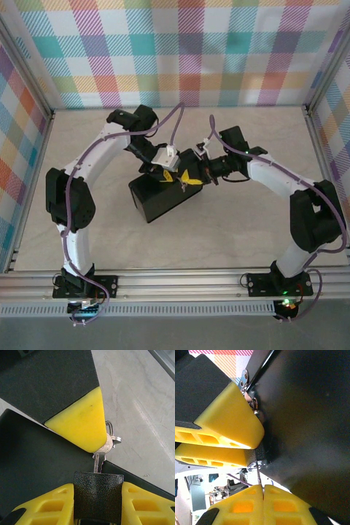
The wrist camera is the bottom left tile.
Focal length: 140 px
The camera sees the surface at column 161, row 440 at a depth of 27 centimetres.
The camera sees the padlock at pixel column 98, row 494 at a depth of 8 centimetres.
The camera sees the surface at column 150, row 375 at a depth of 32 centimetres.
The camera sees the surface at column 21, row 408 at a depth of 7 centimetres.
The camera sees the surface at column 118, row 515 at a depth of 8 centimetres.
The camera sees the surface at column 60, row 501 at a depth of 7 centimetres.
